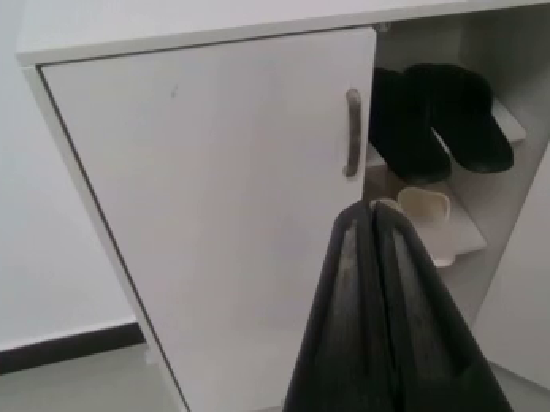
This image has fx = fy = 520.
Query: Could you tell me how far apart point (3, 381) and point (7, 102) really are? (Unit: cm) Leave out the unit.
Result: 62.4
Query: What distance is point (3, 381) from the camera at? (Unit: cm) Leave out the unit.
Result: 105.5
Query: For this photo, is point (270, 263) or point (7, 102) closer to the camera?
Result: point (270, 263)
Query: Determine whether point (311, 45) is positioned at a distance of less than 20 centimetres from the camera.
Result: No
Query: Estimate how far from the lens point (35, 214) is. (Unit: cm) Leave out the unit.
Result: 82.3
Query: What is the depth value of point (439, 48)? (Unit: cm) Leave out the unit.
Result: 77.0
